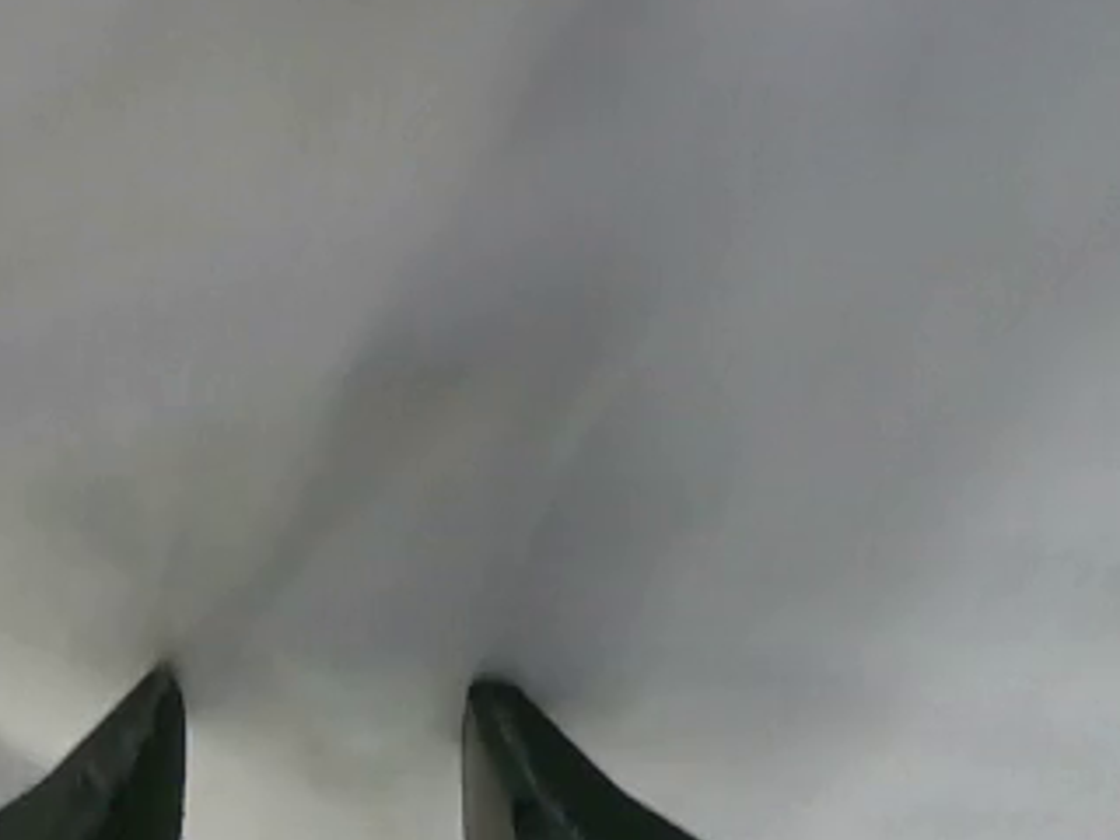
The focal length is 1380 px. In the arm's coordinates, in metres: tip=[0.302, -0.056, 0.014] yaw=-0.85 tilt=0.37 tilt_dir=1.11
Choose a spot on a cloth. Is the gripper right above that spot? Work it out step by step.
Cloth: at (768, 225)
Where the gripper would land: (337, 688)
Gap right in the image ≈ 0.038 m
Gap up in the image ≈ 0.055 m
Image right, in the arm's axes = (cos(yaw), sin(yaw)) = (cos(-0.85), sin(-0.85)) = (0.660, -0.751)
Image up, in the arm's axes = (-sin(yaw), cos(yaw)) = (0.751, 0.660)
Move = gap right * image right + gap up * image up = 0.038 * (0.660, -0.751) + 0.055 * (0.751, 0.660) = (0.066, 0.008) m
New position = tip + move = (0.302, -0.056) + (0.066, 0.008) = (0.368, -0.048) m
Length of the move = sqrt(0.066^2 + 0.008^2) = 0.066 m
Lined up (within 0.02 m)? 0.066 >= 0.02, so no
